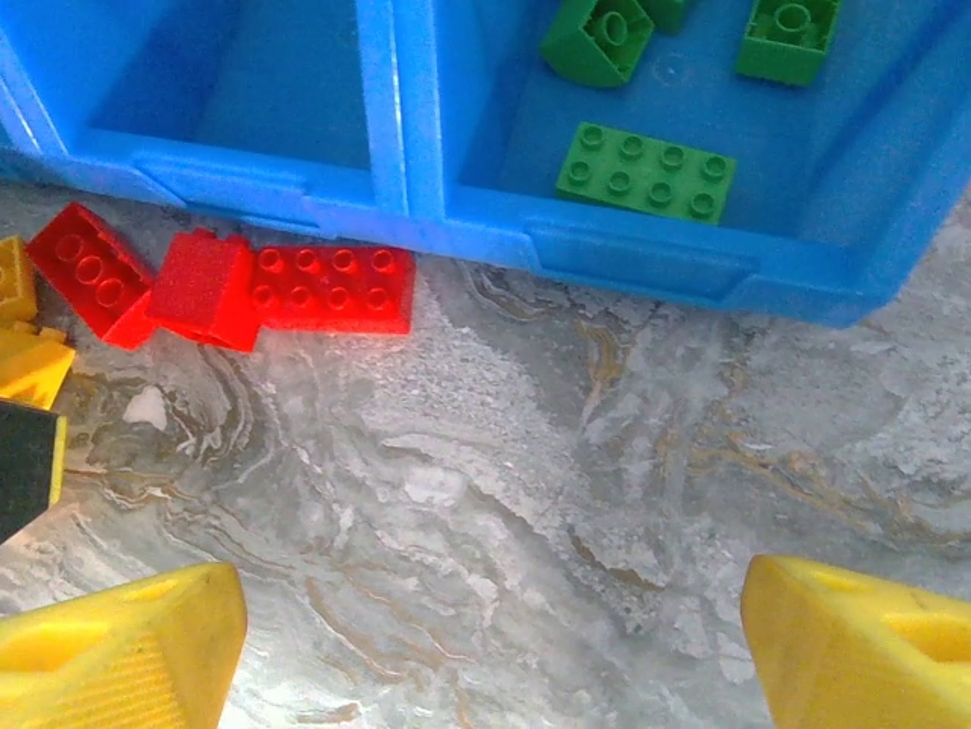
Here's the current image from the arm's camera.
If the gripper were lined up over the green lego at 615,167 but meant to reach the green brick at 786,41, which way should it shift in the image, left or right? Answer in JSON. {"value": "right"}
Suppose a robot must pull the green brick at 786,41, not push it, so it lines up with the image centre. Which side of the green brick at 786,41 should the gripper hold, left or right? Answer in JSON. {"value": "left"}
